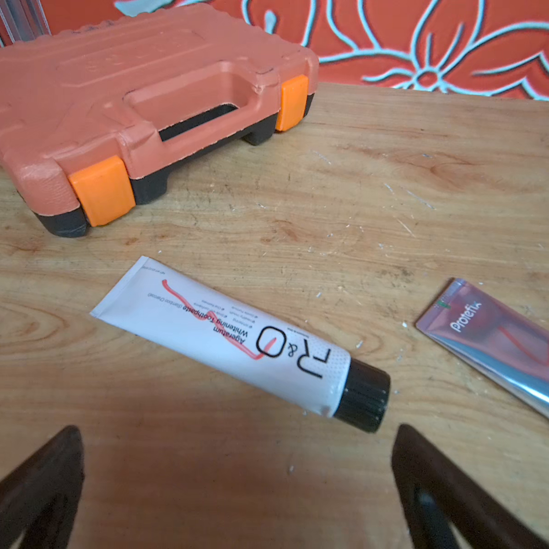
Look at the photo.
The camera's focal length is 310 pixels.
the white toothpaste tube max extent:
16cm
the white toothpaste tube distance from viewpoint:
18cm
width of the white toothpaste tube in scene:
3cm
